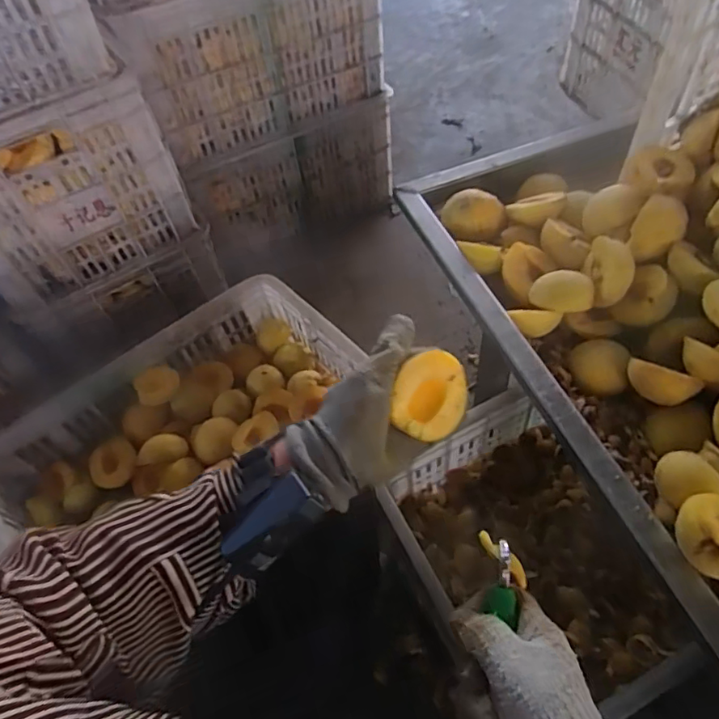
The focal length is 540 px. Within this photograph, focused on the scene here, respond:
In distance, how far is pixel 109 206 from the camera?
2.846ft

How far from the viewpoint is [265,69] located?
1.053 metres

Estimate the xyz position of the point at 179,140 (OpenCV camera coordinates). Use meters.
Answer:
(-0.331, -0.402, 1.050)

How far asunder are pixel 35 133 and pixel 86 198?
105mm

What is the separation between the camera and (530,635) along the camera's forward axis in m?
0.337

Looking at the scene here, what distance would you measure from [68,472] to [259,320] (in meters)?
0.375

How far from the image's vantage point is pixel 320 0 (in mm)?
1029

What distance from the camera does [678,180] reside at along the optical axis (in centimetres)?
58.3

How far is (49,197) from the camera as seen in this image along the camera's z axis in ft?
2.668

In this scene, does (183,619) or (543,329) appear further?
(543,329)

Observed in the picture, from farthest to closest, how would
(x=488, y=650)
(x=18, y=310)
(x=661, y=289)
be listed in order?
(x=18, y=310) → (x=661, y=289) → (x=488, y=650)

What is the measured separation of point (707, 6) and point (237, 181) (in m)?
0.871

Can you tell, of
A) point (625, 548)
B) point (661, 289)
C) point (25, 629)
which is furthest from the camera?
point (625, 548)

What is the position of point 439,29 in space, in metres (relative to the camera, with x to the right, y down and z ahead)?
(0.289, -1.163, 1.999)

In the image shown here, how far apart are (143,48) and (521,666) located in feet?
3.373

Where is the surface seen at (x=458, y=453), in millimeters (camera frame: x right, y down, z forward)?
(145, 138, 766)

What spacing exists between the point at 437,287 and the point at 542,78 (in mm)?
942

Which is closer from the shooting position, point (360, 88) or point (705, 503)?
point (705, 503)

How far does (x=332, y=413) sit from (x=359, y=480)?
0.053m

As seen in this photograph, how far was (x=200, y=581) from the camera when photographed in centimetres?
34.6

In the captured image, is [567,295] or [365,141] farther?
[365,141]

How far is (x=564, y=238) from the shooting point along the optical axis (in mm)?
629

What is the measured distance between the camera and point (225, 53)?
0.998 meters
